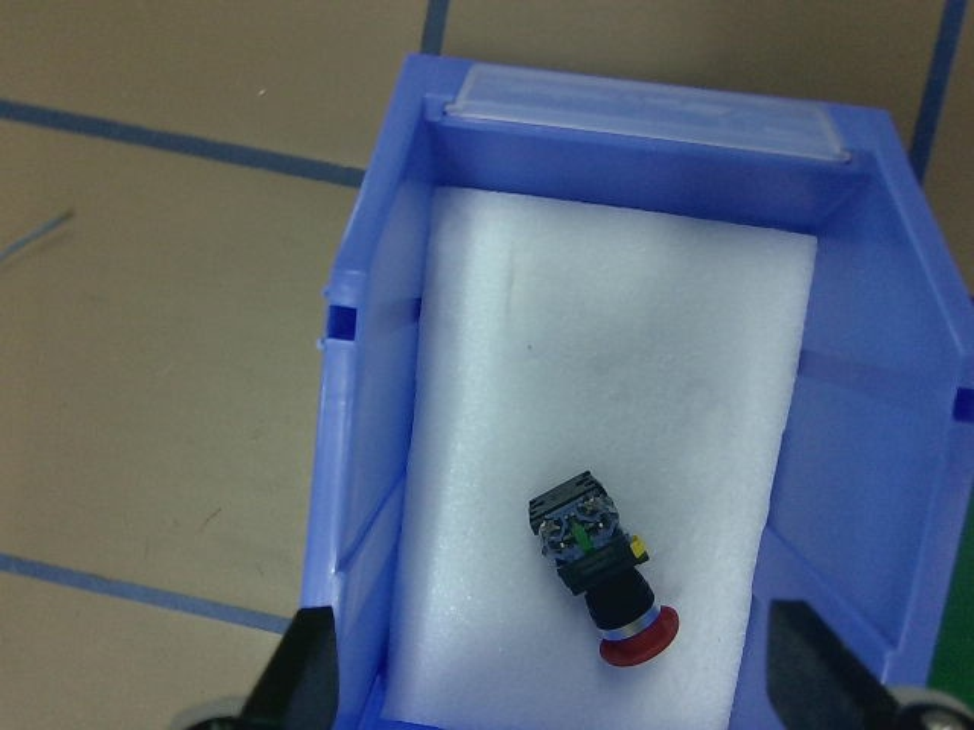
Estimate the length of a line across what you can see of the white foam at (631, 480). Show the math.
Actual size ≈ 16.6 cm
Opposite edges: (411, 453), (767, 498)
Size in the image = √((767 − 411)² + (498 − 453)²) = 359 px
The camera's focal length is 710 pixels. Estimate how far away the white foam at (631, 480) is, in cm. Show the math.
Depth = focal length × actual size / size in the image = 710 × 16.6 / 359 = 32.8 cm
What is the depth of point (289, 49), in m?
0.34
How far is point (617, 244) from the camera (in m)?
0.32
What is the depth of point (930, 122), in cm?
33.6
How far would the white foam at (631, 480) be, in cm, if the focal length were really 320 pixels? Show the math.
Depth = focal length × actual size / size in the image = 320 × 16.6 / 359 = 14.8 cm
